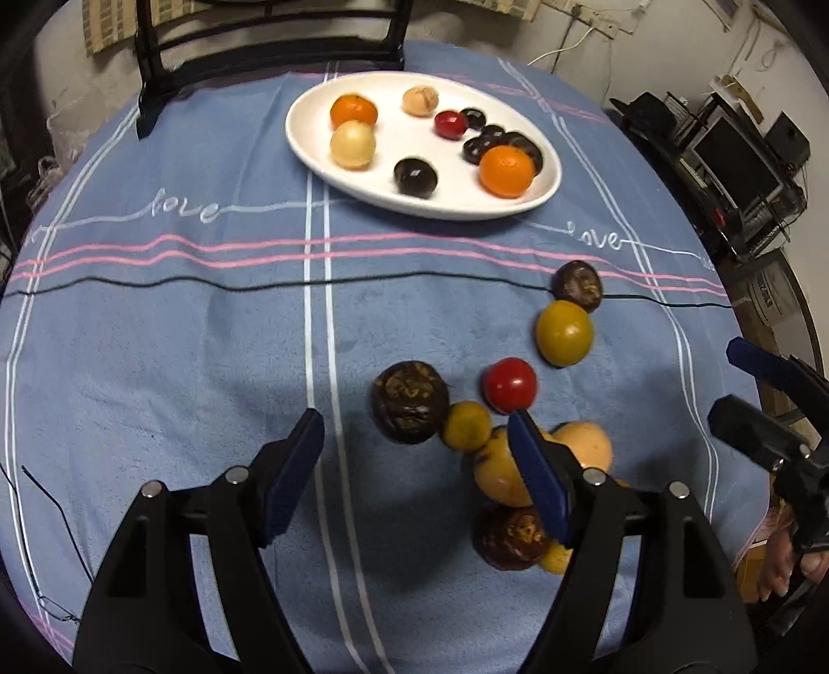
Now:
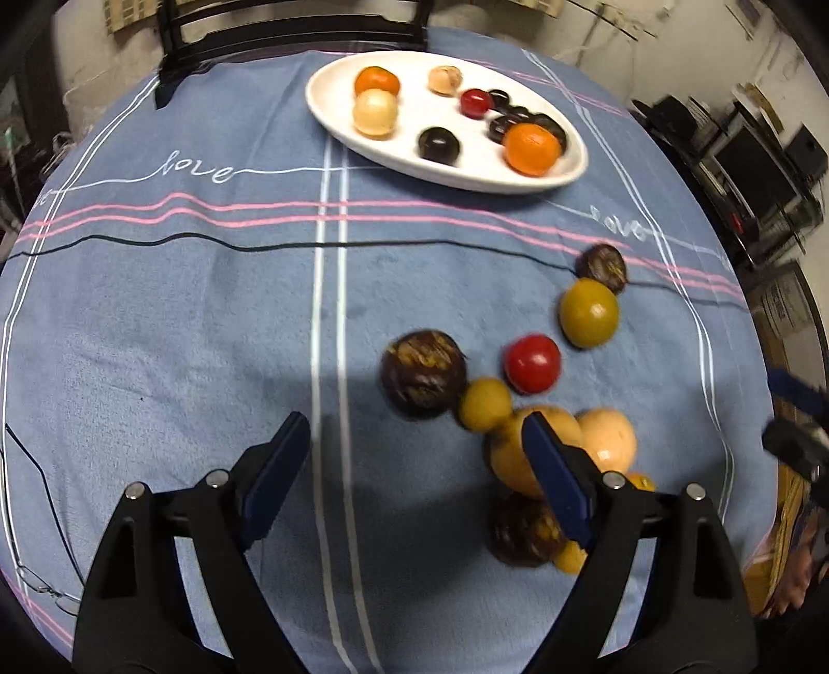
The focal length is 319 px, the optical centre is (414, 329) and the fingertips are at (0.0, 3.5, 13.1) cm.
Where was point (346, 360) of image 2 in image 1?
[339, 392]
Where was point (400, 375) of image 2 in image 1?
[388, 407]
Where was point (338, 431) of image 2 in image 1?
[336, 454]
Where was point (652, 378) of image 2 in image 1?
[629, 387]
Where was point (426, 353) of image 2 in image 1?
[411, 385]
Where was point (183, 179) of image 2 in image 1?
[171, 221]
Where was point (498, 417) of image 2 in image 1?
[480, 437]
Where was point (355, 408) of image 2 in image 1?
[350, 435]
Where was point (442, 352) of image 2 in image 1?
[426, 382]
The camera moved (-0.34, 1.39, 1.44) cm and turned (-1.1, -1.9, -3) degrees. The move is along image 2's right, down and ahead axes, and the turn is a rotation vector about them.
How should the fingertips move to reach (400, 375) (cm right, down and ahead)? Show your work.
Same point in image 1: (388, 407)
Lens distortion: too large to triangulate
Estimated depth ~ 13.8 cm
Right of the camera = (x - centre x) * depth / focal length = (400 - 414) * 13.8 / 319 = -0.6 cm
Down from the camera = (y - centre y) * depth / focal length = (375 - 329) * 13.8 / 319 = 2.0 cm
From the fingertips = (right, down, depth) - fingertips = (-0.6, 2.0, 13.8) - (0.0, 3.5, 13.1) = (-0.6, -1.5, 0.7) cm
If I closed now, would that point be between the fingertips? maybe
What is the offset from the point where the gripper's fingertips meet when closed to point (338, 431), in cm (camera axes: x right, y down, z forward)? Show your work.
Same point in image 1: (336, 454)
Lens distortion: too large to triangulate
Estimated depth ~ 13.9 cm
Right of the camera ~ -3.5 cm
Down from the camera ~ 4.7 cm
From the fingertips = (right, down, depth) - fingertips = (-3.5, 4.7, 13.9) - (0.0, 3.5, 13.1) = (-3.5, 1.2, 0.8) cm
If I closed now, would that point be between the fingertips? maybe
